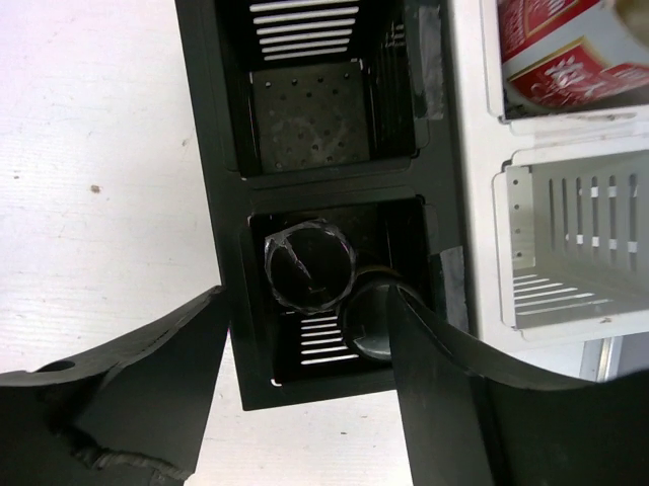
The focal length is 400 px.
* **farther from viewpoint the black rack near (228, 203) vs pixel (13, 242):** pixel (13, 242)
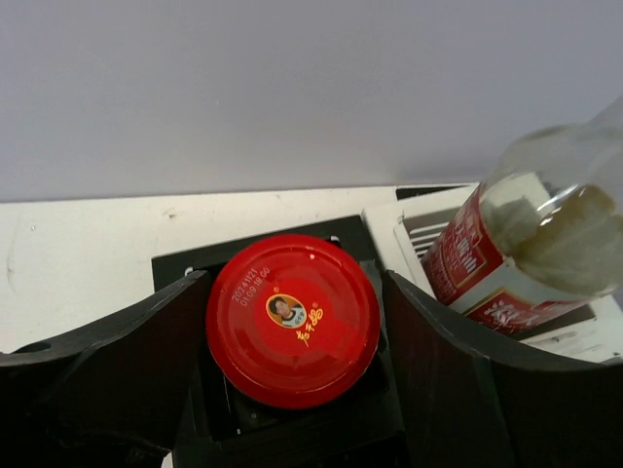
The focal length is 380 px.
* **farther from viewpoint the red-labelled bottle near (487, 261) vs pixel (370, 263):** pixel (370, 263)
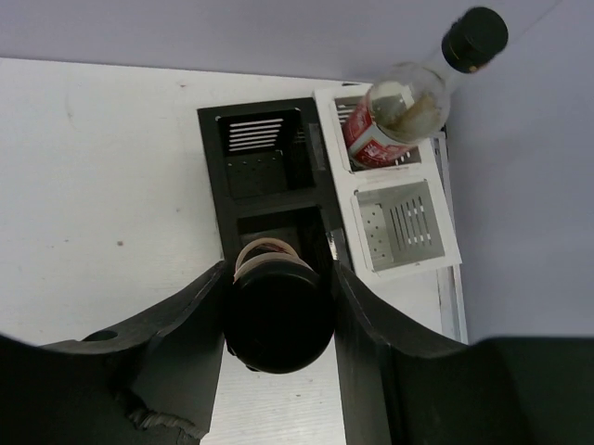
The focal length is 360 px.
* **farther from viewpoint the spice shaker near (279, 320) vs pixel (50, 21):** pixel (50, 21)
